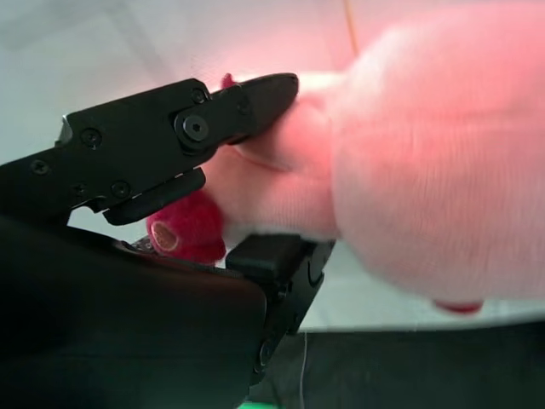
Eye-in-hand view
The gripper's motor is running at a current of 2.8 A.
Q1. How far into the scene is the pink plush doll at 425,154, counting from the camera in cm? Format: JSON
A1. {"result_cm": 8.0}

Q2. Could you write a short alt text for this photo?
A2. A black robotic gripper closes around part of a soft pink plush toy over a pale surface.

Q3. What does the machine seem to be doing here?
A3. It seems to be grasping a soft toy, perhaps to pick it up or move it.

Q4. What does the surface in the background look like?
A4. It is a pale, whitish, smooth-looking surface, with a dark area along the bottom edge.

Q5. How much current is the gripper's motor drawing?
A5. 2.8 A

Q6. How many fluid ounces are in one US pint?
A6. 16 fluid ounces

